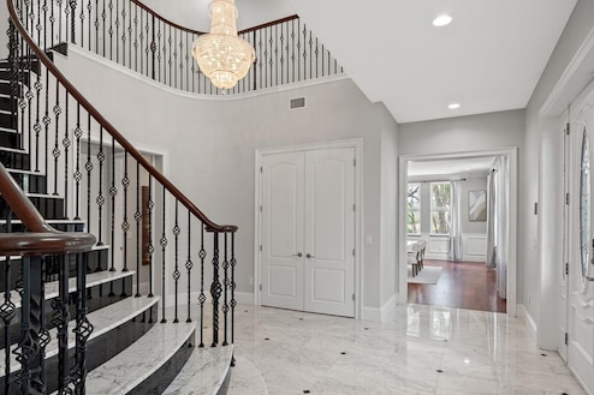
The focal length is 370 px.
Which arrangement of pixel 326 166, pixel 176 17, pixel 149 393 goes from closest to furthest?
pixel 149 393
pixel 326 166
pixel 176 17

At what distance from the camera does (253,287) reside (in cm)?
579

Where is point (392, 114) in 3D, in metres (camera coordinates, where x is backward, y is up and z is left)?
(-5.46, 1.19, -1.38)

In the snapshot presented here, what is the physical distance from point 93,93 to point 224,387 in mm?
3883

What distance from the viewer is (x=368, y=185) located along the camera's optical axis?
5003 millimetres

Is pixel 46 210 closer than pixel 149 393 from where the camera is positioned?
No

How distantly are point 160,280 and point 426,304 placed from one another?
166 inches

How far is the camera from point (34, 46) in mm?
2906

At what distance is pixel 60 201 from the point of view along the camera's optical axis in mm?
3007

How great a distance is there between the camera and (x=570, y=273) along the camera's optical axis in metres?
3.37

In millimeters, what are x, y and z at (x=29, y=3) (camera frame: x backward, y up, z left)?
(-5040, 2599, 3592)

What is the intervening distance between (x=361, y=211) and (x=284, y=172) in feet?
4.32

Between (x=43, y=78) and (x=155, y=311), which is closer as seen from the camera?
(x=155, y=311)

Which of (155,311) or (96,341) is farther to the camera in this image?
(155,311)

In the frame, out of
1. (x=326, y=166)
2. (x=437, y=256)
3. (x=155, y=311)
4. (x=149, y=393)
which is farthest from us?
(x=437, y=256)

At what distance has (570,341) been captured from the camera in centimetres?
333

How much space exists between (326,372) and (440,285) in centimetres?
517

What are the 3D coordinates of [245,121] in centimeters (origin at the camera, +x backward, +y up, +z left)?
(-591, 119, 81)

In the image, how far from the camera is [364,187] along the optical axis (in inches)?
198

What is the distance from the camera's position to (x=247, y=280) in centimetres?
583

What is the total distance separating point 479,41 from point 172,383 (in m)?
3.56

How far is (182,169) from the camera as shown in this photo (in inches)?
222

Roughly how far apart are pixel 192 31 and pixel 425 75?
3.80 meters
